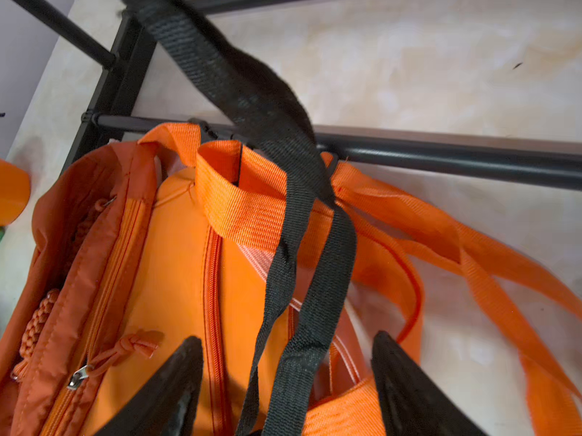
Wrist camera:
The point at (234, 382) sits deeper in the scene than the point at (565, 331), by 0.049 m.
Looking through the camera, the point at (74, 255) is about 0.234 m away.
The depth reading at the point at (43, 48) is 0.521 m.
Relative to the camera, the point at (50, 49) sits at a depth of 0.529 m.
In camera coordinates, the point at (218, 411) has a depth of 0.196 m.
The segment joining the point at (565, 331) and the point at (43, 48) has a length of 0.903 m.
